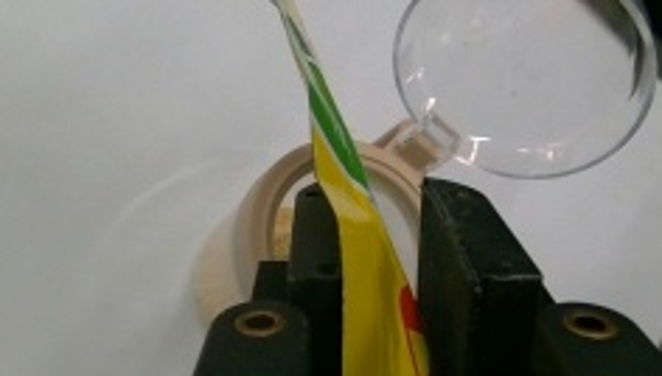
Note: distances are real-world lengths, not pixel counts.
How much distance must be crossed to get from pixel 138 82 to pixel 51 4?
55mm

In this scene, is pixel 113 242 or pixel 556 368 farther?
pixel 113 242

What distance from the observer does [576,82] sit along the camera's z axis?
0.638 ft

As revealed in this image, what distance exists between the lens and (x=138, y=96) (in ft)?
0.975

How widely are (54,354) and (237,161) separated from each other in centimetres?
12.2

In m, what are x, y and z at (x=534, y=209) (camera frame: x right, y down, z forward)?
(0.123, 0.013, 0.370)

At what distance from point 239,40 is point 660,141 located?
0.303 metres

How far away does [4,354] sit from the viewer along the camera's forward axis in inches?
9.49

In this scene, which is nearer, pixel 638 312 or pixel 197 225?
pixel 197 225

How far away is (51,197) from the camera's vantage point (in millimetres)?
267

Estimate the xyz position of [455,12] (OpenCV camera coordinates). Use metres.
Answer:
(0.039, -0.054, 0.192)

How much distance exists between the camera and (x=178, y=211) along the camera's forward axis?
0.942ft

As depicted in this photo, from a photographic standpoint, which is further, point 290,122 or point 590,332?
point 290,122

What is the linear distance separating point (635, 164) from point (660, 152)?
28 mm

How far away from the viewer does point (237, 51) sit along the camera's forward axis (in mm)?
325

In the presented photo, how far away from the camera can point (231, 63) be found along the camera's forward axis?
0.322 metres

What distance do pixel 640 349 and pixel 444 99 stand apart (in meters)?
0.152

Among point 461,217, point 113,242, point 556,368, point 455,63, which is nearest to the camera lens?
point 556,368

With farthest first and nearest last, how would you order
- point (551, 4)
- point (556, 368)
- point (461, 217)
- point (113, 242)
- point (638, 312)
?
point (638, 312), point (113, 242), point (551, 4), point (461, 217), point (556, 368)

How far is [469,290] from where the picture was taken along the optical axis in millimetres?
76

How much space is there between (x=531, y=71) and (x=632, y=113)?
0.034 m

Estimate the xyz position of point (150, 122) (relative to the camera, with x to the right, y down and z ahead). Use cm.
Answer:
(-8.7, -3.2, 29.5)

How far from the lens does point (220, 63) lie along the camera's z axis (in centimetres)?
32.0
